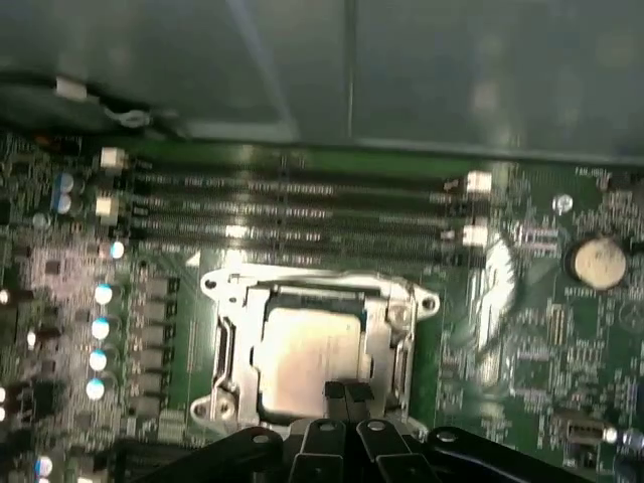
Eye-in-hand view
Please estimate how far the spot at (188, 205) lies from the motherboard at (522, 331). Give it in mm. A rough figure will do.
Answer: 156 millimeters
Depth estimate for the spot at (134, 212), please. Give it in mm. A rough figure will do.
Answer: 174 millimeters
Based on this photo, what's the distance between the CPU socket at (313, 347) and the spot at (541, 287)? Give it in mm. A rough figure will do.
Answer: 100 millimeters
